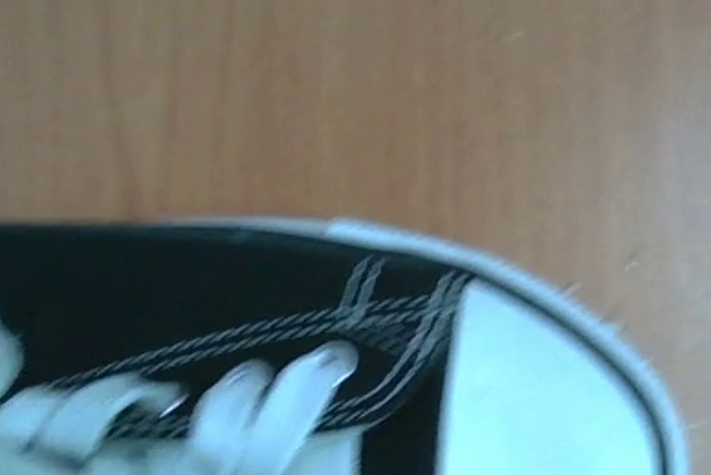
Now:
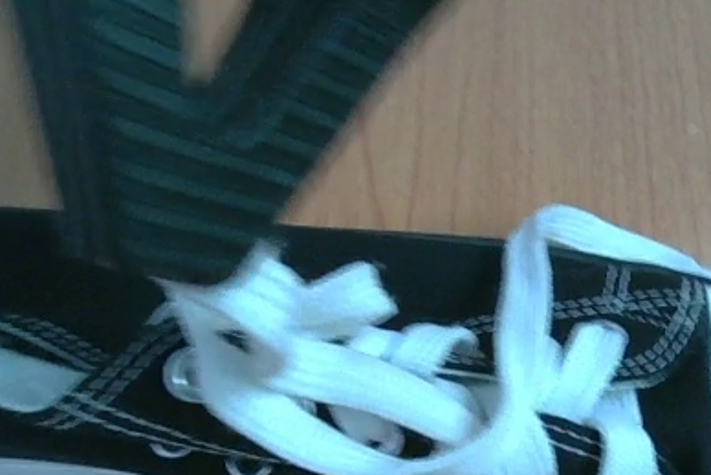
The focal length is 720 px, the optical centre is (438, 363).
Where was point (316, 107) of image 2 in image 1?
moved
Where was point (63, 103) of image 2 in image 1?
moved
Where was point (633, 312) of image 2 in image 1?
[367, 330]
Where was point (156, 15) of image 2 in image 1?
moved
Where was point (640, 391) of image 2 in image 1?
[359, 434]
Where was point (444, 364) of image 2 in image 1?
[109, 434]
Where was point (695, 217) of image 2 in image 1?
[508, 154]
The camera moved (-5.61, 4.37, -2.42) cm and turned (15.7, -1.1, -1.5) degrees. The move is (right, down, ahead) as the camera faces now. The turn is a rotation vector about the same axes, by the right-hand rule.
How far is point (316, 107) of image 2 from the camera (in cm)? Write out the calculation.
Match in image 1: it moved, so can't triangulate
Depth ~ 7.3 cm
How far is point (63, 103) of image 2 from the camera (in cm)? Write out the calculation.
Match in image 1: it moved, so can't triangulate
Depth ~ 6.5 cm
